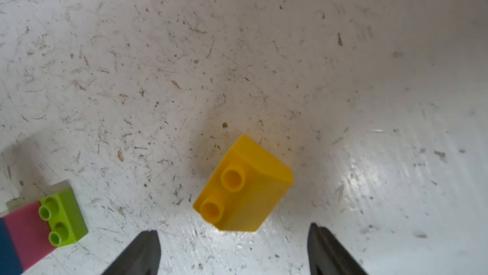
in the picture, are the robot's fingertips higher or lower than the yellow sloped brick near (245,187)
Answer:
lower
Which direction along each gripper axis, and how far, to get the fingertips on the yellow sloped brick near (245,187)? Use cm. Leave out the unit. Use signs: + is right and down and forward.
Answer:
[0.6, -2.2, 0.8]
